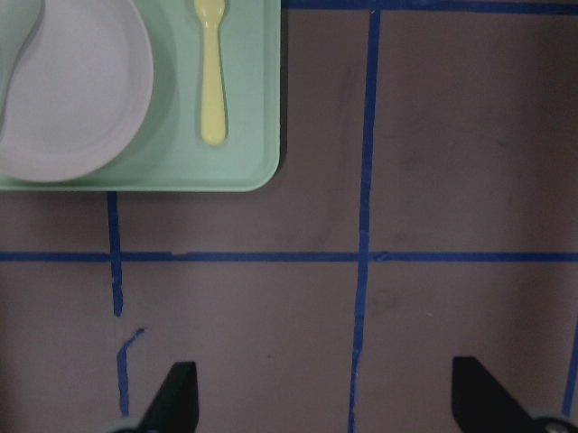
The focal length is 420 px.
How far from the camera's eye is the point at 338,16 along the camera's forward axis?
377mm

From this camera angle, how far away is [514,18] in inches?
15.05

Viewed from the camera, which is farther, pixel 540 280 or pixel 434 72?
pixel 540 280

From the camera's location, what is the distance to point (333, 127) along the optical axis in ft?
1.29

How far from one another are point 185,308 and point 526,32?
41.8cm

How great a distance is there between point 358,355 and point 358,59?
0.29m

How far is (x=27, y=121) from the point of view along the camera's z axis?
1.247ft

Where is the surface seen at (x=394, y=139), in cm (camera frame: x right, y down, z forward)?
(9.9, -7.5, 39.8)

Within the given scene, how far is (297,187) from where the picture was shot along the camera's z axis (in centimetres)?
40.3

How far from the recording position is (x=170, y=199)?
1.316ft

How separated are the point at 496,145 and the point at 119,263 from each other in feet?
1.26

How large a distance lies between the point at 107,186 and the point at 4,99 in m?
0.12

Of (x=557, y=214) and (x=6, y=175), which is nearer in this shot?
(x=6, y=175)

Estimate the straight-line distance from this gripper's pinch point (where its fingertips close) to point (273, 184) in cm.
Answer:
25.9

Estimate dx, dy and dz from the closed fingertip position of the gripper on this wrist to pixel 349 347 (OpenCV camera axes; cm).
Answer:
(4.9, 7.7, 27.4)

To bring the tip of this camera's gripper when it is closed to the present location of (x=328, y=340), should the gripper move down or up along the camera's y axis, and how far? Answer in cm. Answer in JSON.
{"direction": "down", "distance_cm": 6.9}

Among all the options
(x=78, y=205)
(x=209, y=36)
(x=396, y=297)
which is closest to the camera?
(x=209, y=36)

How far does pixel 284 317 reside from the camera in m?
0.43

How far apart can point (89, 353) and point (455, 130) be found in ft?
1.39

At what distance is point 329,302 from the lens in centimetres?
42.5

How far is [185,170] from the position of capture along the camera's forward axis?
0.39 m

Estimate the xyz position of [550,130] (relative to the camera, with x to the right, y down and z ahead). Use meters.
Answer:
(0.250, -0.085, 0.402)

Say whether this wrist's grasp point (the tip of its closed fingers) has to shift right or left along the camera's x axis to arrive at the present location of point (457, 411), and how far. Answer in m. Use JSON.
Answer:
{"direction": "right", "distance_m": 0.044}

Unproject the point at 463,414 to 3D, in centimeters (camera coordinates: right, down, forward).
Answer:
(5.7, 6.4, 13.6)

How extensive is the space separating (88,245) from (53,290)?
2.31 inches

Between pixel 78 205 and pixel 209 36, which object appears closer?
pixel 209 36

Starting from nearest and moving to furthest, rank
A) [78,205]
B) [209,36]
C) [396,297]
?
[209,36] < [78,205] < [396,297]
